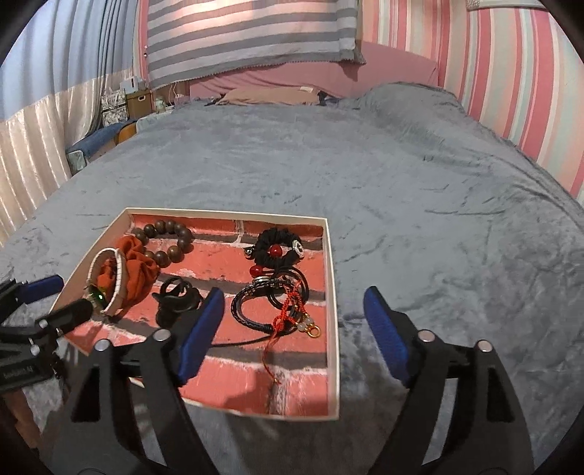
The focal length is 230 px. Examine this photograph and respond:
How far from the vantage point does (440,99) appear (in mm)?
1013

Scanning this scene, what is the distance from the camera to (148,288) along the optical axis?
23.2 cm

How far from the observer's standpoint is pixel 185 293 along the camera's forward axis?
19.5 cm

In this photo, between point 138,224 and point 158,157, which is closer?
point 138,224

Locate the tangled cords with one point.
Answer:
[277, 303]

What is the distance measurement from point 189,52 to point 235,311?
1957 mm

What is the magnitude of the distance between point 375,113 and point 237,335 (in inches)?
48.81

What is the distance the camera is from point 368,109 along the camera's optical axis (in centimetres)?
113.4

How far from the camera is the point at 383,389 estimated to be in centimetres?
15.7

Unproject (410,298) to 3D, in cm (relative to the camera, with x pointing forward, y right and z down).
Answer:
(23.7, 14.2, 7.9)

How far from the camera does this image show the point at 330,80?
136.4 centimetres

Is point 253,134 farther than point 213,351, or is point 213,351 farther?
point 253,134

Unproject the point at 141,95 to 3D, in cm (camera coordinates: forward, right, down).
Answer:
(146.2, -140.8, -128.0)

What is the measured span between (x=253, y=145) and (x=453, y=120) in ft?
3.398

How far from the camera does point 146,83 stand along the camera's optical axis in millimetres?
1444

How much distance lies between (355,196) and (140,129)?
1.922 m

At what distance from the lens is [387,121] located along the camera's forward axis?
2.922 feet

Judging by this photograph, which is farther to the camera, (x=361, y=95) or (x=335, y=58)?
(x=361, y=95)
